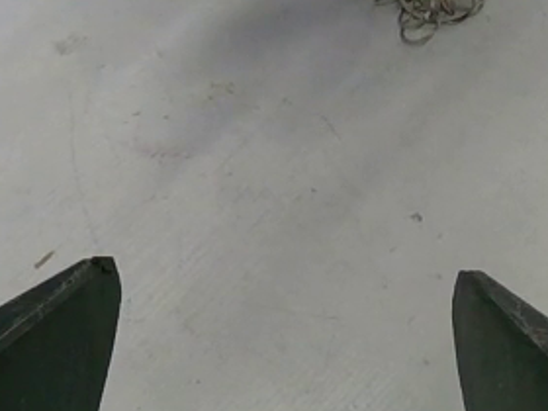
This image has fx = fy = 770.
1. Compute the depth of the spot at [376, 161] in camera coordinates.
38.0 cm.
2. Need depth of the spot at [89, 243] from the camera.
38.9 cm.
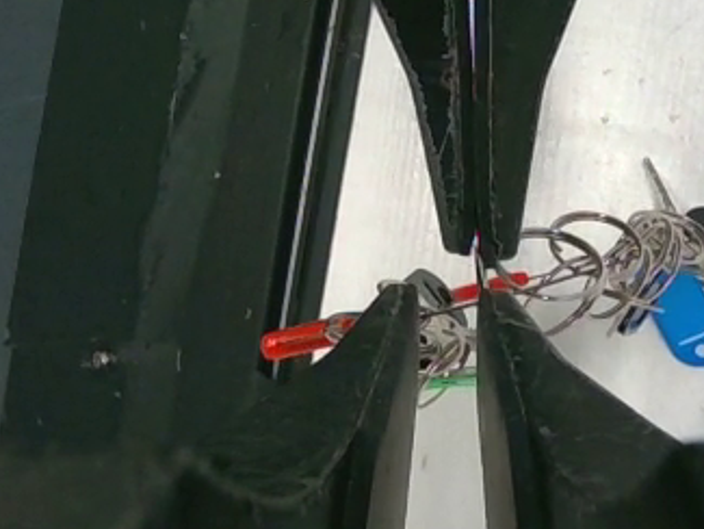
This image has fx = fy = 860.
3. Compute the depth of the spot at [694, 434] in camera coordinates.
31.6 cm.
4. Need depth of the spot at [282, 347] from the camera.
20.9 cm.
